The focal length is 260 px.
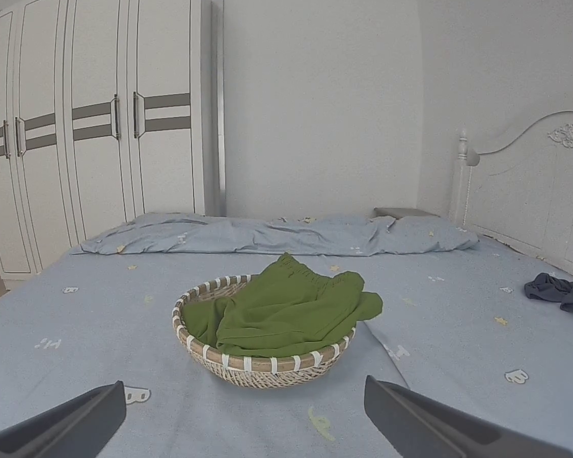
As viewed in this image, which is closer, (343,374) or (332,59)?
(343,374)

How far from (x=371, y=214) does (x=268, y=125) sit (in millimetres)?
1016

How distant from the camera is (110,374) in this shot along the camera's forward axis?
29.9cm

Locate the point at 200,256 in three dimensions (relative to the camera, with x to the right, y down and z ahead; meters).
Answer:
(-0.279, 0.089, 0.831)

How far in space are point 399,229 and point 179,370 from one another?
980 millimetres

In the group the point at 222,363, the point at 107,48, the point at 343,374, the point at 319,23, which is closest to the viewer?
the point at 222,363

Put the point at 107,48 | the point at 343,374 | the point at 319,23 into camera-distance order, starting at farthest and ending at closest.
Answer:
1. the point at 319,23
2. the point at 107,48
3. the point at 343,374

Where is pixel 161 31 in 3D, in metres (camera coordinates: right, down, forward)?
(-0.606, -1.050, 1.106)

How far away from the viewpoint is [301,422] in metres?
0.269

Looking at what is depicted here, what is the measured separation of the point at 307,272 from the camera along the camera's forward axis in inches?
17.71

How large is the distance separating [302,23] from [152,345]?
2.164 m

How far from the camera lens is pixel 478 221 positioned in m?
1.397

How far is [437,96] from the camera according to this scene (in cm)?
176.0

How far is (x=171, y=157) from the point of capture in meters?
1.272

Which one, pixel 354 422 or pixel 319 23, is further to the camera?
pixel 319 23

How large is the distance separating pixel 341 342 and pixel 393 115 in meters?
2.059

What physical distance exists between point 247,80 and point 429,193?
5.121 feet

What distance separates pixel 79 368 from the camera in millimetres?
293

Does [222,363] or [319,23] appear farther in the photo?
[319,23]

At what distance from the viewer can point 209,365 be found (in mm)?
281

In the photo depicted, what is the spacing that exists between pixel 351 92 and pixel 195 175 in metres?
1.309

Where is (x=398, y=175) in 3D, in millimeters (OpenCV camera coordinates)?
(886, -424, 2038)

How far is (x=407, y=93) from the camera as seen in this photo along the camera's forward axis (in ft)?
6.284
